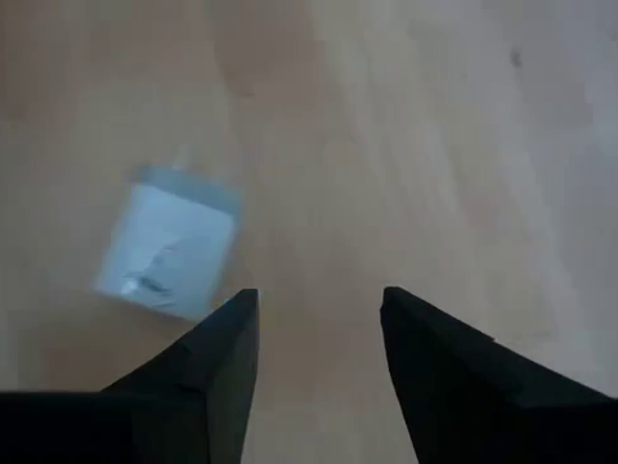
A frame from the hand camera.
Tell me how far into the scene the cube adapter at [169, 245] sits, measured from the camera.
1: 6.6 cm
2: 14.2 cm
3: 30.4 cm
2
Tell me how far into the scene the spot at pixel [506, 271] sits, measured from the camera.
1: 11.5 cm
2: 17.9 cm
2
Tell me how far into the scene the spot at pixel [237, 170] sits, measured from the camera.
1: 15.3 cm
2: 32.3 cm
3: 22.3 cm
1
